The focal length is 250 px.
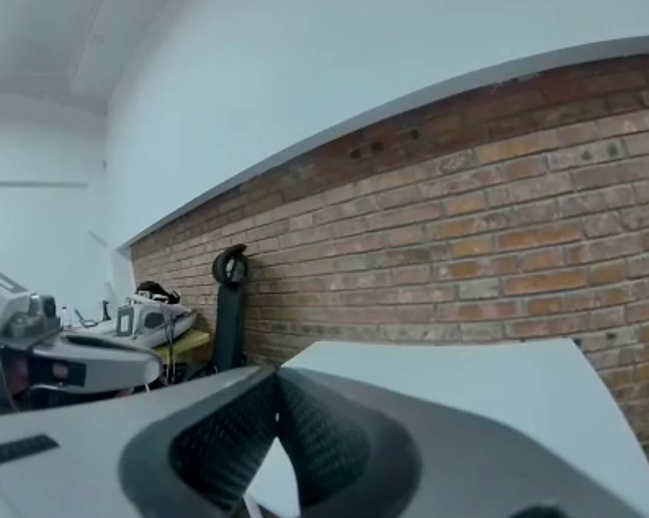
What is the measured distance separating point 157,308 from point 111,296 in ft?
4.374

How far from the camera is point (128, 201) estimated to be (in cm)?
146.9

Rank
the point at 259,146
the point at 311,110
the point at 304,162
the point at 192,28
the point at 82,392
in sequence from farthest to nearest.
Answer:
1. the point at 192,28
2. the point at 304,162
3. the point at 259,146
4. the point at 311,110
5. the point at 82,392

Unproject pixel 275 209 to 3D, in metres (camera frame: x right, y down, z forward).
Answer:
(-0.192, -0.194, 0.948)

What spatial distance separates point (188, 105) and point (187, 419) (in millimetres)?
1365

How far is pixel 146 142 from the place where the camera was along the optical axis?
4.083 ft

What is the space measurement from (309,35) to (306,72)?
146 mm

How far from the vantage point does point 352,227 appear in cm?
79.6

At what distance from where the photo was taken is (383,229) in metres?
0.748

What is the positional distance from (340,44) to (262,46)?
34.9cm

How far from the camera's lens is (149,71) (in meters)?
1.199

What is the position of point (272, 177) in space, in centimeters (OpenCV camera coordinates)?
(-20.4, -32.6, 93.6)

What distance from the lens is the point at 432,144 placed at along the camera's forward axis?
642 millimetres

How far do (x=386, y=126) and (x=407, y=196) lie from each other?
22.6cm

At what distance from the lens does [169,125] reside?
3.553 feet

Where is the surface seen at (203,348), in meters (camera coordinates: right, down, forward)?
(-0.669, 0.516, 1.249)

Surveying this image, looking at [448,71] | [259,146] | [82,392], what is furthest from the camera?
[259,146]

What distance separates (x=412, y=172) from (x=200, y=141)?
891 mm

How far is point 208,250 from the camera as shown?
3.941 ft

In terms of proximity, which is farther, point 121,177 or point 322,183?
point 121,177

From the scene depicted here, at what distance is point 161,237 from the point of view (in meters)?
1.488

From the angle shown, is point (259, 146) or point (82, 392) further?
point (259, 146)

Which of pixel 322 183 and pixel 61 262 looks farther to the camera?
pixel 61 262
